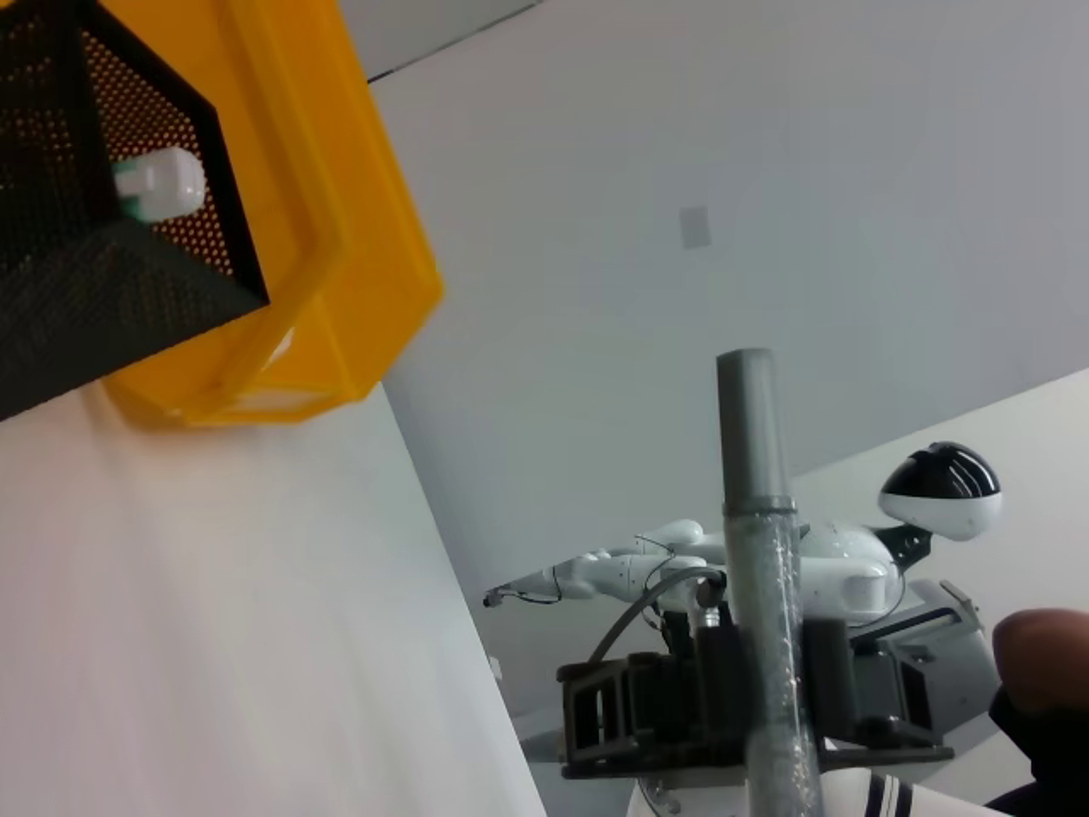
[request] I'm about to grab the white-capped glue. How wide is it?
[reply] around 2cm
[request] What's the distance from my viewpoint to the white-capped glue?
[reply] around 25cm
